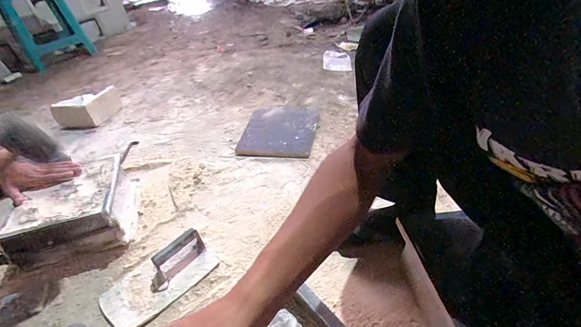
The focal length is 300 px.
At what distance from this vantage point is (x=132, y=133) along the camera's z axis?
108.5 centimetres

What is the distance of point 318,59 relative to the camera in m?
1.549

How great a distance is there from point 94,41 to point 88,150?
985 mm

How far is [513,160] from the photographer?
0.755 feet

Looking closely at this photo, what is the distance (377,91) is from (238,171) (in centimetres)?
51.4

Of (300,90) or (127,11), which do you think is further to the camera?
(127,11)

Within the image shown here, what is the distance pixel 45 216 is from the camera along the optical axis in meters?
0.640

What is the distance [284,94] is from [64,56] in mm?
1215

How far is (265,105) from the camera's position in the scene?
3.843ft

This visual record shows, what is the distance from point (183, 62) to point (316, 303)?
4.866 ft

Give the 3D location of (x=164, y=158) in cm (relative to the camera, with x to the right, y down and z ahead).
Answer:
(-40.9, -1.7, 97.9)

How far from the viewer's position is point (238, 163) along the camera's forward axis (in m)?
0.933

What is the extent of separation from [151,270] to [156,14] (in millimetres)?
2212

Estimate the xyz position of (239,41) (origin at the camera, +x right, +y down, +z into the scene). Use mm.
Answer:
(-331, -789, 1946)

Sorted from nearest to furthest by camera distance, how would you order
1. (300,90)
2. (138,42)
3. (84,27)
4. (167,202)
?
(167,202)
(300,90)
(84,27)
(138,42)

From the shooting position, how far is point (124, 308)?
60.5cm

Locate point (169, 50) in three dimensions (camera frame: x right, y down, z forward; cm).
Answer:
(-73.5, -68.5, 182.6)

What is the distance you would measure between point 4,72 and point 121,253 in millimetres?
1621

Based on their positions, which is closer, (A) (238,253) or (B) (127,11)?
(A) (238,253)

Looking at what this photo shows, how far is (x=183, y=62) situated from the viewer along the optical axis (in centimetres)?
157.7

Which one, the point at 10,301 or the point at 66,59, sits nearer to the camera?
the point at 10,301

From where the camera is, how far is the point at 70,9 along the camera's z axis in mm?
1688

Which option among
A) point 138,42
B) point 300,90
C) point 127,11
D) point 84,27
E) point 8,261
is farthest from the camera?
point 127,11
